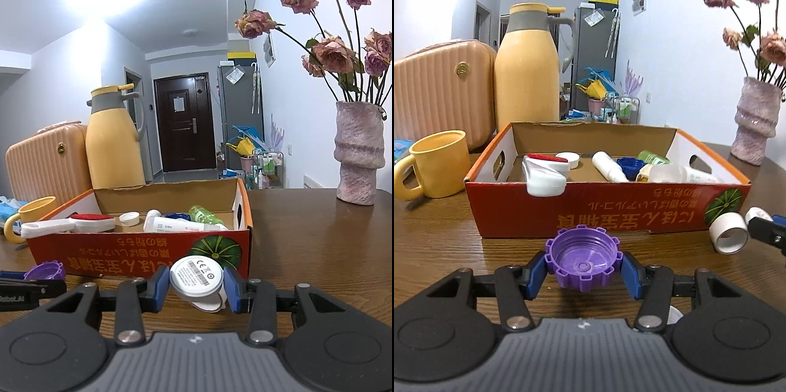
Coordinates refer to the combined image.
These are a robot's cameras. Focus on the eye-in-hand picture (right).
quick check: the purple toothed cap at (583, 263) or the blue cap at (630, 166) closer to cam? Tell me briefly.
The purple toothed cap is in front.
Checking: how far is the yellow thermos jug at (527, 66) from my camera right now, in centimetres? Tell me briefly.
Depth: 36.0 cm.
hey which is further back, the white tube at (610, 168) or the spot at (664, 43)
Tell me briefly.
The spot at (664, 43), by depth.
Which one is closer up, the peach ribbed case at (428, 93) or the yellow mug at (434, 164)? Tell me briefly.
It looks like the yellow mug is nearer.
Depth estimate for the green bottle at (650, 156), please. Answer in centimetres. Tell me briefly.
About 37.5 cm from the camera.
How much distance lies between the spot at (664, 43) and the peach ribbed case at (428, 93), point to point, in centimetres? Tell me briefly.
It comes to 163.6 cm.
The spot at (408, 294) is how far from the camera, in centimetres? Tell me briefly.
Maybe 14.7 cm.
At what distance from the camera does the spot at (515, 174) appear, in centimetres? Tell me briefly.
About 35.2 cm from the camera.
